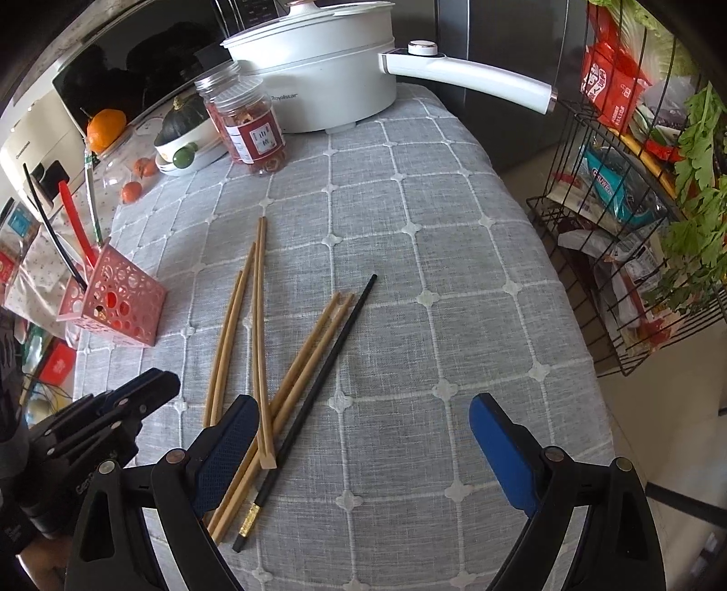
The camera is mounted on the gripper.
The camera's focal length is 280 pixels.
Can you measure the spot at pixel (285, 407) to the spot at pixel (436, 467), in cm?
11.1
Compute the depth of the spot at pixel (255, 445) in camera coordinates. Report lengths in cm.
17.5
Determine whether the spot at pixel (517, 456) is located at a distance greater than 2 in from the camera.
Yes.
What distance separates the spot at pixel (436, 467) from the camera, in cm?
15.9
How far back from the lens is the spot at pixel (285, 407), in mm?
184
